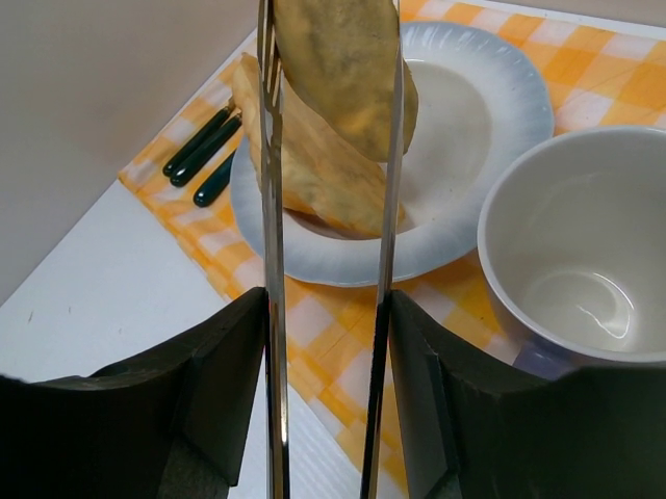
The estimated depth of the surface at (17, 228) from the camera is 15 inches.
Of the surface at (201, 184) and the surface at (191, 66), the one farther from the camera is the surface at (191, 66).
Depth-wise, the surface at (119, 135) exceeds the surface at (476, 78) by 5 inches.
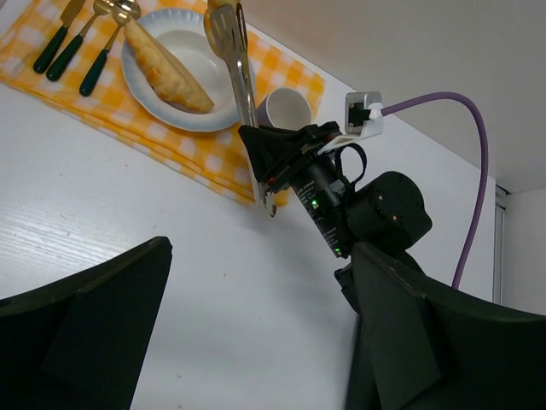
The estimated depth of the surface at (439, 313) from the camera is 3 inches.
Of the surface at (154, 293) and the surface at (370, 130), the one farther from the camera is the surface at (370, 130).
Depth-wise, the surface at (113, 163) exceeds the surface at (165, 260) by 13 inches.
